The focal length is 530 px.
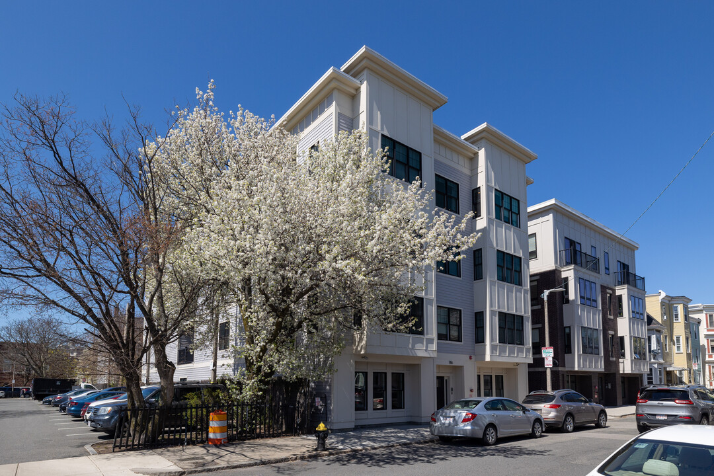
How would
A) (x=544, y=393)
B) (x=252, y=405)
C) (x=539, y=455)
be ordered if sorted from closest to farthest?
(x=539, y=455), (x=252, y=405), (x=544, y=393)

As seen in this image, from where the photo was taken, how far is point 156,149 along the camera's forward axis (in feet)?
56.2

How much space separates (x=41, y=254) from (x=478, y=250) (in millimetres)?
18758

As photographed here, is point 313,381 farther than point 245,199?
Yes

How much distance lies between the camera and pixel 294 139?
62.7 ft

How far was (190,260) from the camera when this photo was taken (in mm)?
14164

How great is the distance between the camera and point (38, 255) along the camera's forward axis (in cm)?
1316

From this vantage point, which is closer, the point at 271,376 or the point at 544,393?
the point at 271,376

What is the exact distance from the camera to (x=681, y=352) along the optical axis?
173ft

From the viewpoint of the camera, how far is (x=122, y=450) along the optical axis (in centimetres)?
1347

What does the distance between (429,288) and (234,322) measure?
25.7 feet

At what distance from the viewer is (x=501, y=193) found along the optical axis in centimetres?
2730

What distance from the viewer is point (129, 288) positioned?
45.3ft

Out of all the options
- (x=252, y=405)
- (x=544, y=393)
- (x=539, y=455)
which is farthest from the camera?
(x=544, y=393)

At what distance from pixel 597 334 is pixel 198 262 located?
28.7 metres

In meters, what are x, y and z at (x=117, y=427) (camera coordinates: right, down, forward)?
(-6.15, 4.86, 13.55)

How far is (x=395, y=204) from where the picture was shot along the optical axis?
623 inches

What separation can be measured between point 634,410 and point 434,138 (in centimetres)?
2049

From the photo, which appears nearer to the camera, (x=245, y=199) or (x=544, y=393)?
(x=245, y=199)

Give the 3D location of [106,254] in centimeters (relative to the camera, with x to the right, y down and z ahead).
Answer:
(-658, 43, 1385)

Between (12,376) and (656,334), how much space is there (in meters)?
81.9

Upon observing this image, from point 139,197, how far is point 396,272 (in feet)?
26.0

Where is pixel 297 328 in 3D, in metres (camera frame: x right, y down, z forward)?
(-1.77, 2.68, 15.57)
